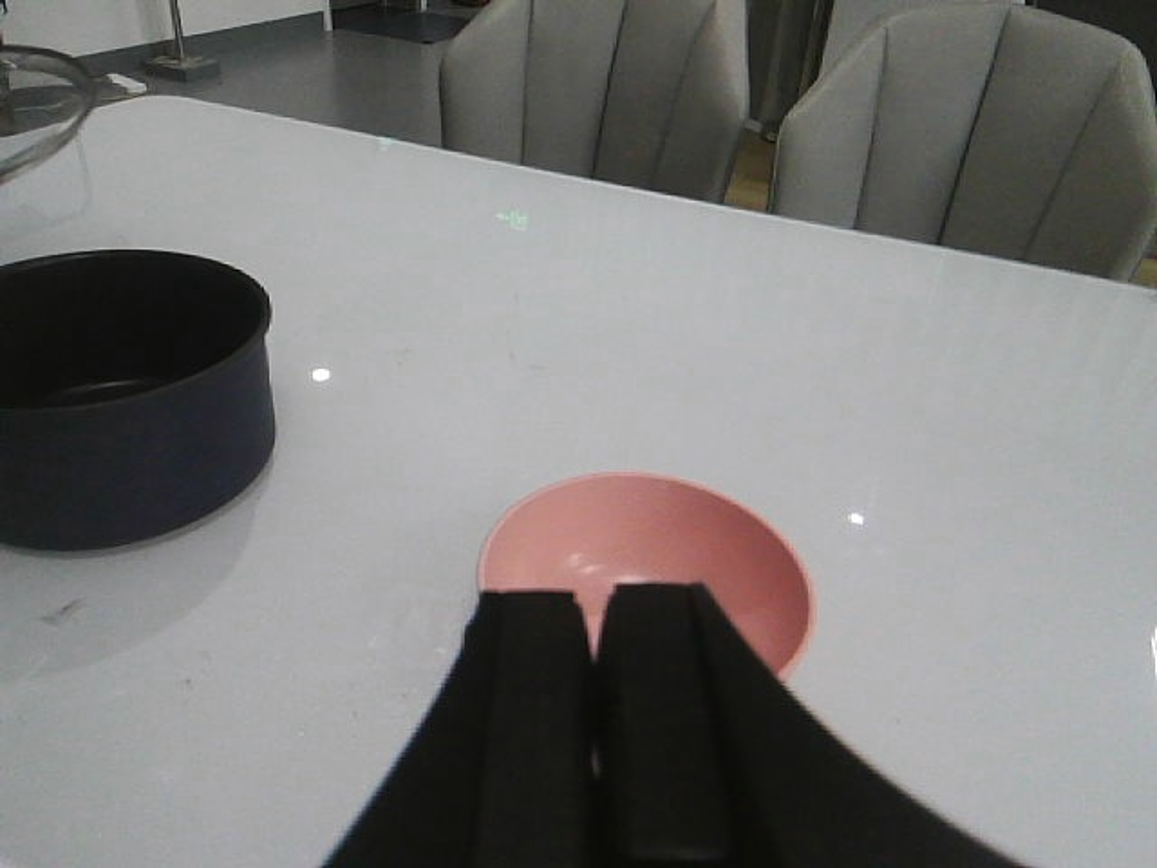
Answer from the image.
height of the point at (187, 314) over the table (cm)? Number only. 5.0
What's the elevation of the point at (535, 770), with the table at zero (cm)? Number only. 23.3
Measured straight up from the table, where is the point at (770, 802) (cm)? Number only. 24.0
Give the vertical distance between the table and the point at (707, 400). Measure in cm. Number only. 0.0
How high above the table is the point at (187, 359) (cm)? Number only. 2.0
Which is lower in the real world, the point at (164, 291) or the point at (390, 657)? point at (390, 657)
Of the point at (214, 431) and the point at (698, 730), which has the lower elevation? point at (214, 431)
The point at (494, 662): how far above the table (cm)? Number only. 22.9
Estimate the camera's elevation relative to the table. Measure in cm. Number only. 30.0
